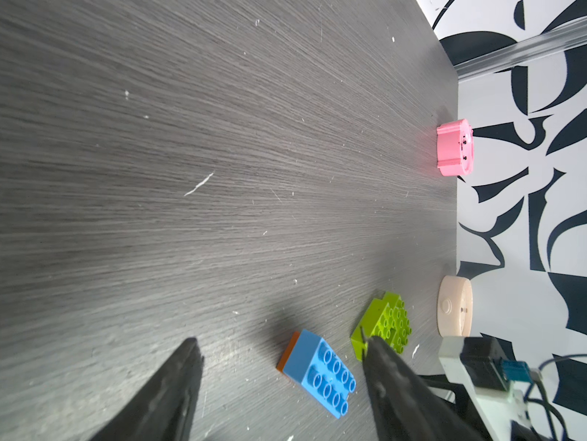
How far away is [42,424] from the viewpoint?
10.1cm

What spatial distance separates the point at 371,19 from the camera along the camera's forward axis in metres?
0.307

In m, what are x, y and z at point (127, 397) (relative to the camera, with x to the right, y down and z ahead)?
(-0.086, 0.085, 0.124)

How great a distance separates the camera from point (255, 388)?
18.4 cm

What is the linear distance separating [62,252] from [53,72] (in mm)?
74

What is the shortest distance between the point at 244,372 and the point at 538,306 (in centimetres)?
70.8

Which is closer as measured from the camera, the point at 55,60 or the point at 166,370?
the point at 166,370

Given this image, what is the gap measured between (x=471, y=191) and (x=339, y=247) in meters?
0.582

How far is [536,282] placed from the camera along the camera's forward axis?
58.8 cm

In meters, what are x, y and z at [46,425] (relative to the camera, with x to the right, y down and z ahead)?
(-0.106, 0.082, 0.102)

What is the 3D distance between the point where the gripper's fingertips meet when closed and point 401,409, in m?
0.043

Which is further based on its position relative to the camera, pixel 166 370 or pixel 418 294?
pixel 418 294

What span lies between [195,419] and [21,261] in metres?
0.124

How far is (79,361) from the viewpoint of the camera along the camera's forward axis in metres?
0.109

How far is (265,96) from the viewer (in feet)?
0.607

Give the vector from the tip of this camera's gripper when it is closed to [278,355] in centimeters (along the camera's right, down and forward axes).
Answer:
(-0.7, 5.4, 10.4)

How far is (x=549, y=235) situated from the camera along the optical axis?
0.574 m

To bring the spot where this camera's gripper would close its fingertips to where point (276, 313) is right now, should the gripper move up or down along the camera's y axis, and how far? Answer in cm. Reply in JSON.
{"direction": "down", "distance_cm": 2.2}

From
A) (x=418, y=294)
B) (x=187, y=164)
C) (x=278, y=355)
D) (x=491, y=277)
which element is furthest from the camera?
(x=491, y=277)

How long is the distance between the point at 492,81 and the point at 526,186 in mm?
258

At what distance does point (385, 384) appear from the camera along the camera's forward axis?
0.268ft

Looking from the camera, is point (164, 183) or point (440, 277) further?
point (440, 277)

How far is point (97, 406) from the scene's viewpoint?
0.375 ft

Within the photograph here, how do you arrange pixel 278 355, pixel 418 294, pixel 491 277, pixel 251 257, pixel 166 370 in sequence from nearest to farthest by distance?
pixel 166 370 → pixel 251 257 → pixel 278 355 → pixel 418 294 → pixel 491 277

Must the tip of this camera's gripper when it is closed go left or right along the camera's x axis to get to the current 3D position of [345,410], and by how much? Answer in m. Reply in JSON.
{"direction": "right", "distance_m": 0.044}

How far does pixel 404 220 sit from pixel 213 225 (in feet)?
1.061

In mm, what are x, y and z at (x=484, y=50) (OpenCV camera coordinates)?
(442, -373, 591)
